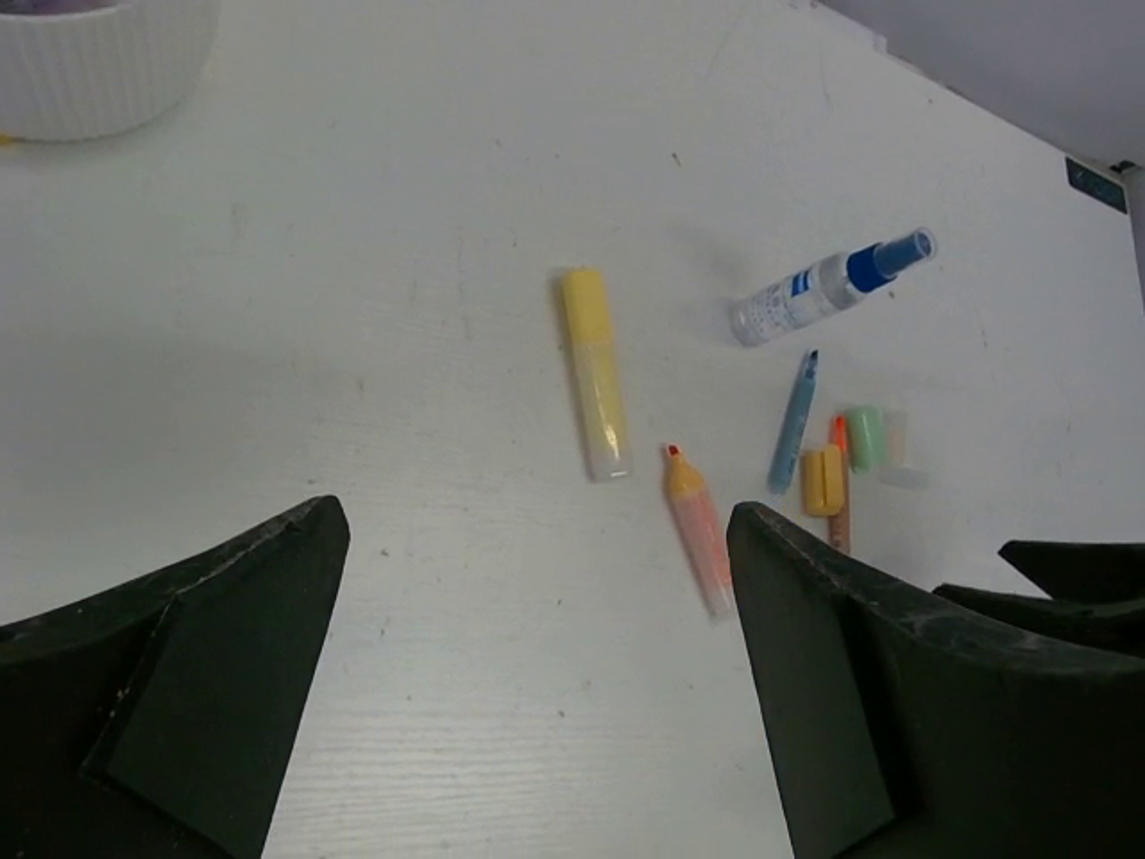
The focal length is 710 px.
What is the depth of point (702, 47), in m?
0.48
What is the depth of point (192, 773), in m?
0.09
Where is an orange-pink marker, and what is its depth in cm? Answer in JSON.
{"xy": [693, 509], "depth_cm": 40.0}
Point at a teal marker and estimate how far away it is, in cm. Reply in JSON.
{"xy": [780, 475], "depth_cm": 44.1}
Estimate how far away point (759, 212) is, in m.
0.48
